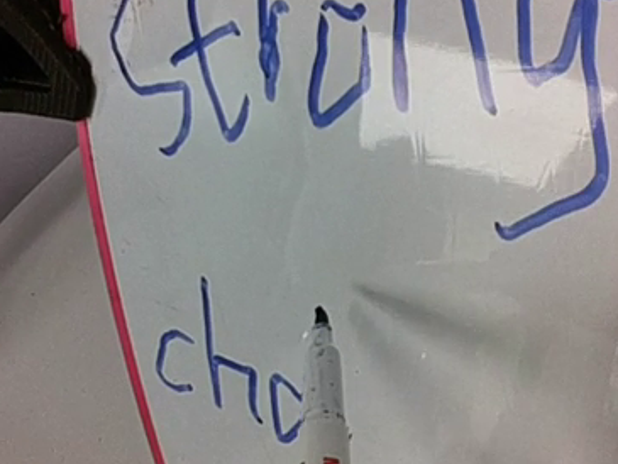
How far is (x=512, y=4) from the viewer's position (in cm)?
10.8

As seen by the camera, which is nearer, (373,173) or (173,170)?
(373,173)

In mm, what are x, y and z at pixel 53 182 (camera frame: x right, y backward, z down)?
(-268, -571, -51)

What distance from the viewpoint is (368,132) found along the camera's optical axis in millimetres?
134

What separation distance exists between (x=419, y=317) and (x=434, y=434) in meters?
0.035

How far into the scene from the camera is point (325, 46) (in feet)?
0.437

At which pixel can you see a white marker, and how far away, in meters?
[320, 442], 0.104 meters

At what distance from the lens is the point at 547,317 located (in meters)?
0.124

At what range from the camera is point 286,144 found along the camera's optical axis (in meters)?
0.148

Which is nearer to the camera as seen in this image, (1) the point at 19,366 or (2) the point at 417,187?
(2) the point at 417,187

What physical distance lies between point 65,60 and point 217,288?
0.299 ft

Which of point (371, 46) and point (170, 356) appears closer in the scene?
point (371, 46)

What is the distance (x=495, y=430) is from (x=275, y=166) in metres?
0.090

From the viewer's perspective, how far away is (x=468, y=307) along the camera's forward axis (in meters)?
0.134

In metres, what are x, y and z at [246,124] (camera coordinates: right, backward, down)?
(-0.017, -0.153, -0.029)

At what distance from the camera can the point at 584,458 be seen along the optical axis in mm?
128

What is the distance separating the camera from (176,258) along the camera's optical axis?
0.184 meters

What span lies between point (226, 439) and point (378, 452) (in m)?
0.064
